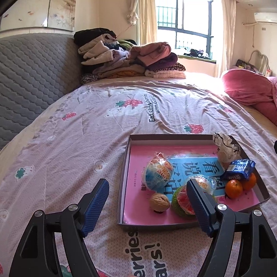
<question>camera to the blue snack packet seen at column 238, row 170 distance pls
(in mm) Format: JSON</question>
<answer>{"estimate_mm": 219}</answer>
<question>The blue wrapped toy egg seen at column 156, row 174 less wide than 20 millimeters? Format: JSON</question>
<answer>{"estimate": false}</answer>
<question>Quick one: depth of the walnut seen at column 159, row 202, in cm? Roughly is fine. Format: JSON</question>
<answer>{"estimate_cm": 20}</answer>
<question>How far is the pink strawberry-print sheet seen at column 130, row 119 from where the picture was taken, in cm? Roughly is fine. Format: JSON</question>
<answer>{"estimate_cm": 44}</answer>
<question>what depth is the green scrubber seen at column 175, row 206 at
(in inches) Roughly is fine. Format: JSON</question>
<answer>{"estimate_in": 8}</answer>
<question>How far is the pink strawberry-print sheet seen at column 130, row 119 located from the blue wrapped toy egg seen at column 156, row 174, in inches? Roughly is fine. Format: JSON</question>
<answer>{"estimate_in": 11}</answer>
